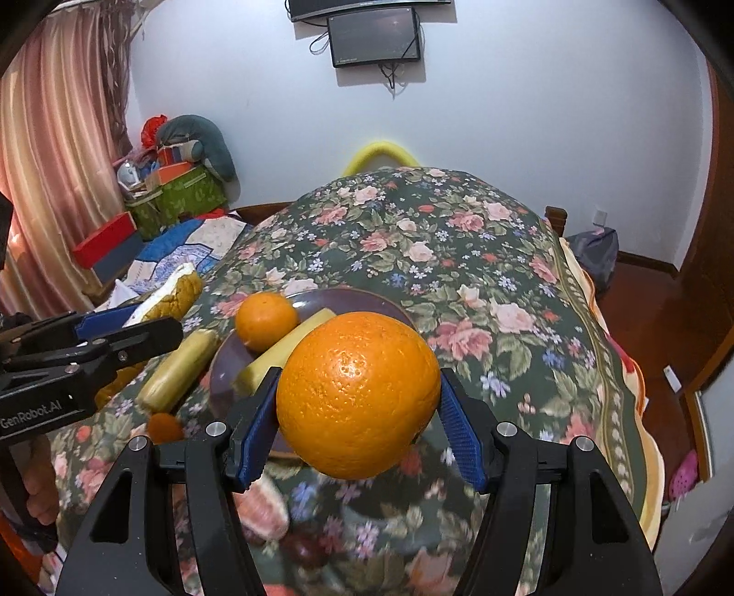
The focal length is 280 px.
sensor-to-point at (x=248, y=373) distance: 21.0 centimetres
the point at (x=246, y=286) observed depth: 36.3 centimetres
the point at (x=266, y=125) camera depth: 124.9 centimetres
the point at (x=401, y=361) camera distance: 8.6 centimetres
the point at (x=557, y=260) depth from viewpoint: 36.8 centimetres
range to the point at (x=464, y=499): 14.5 centimetres
